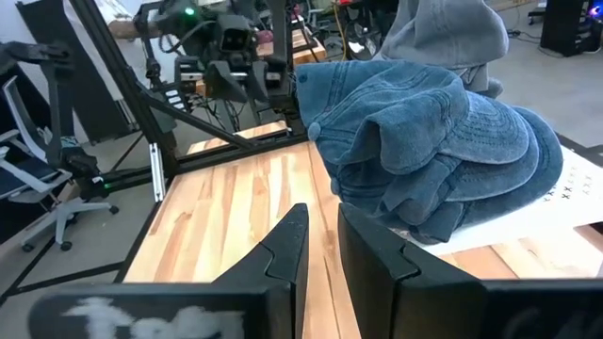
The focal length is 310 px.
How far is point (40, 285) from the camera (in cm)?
193.3
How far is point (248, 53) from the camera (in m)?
0.496
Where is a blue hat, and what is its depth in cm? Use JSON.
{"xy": [425, 150], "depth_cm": 20.4}
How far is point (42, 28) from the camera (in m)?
3.363
